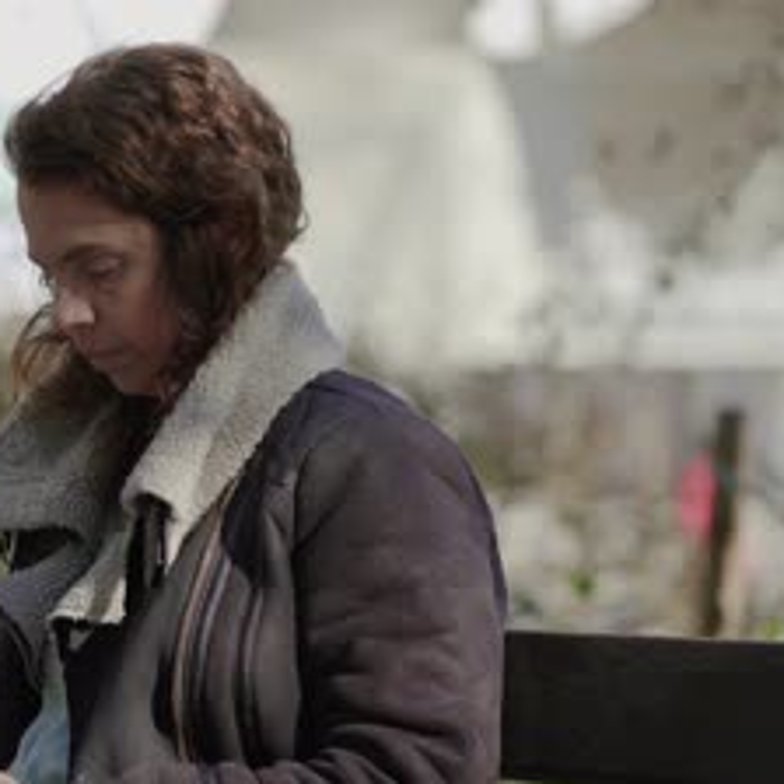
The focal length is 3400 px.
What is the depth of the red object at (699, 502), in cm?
643.0
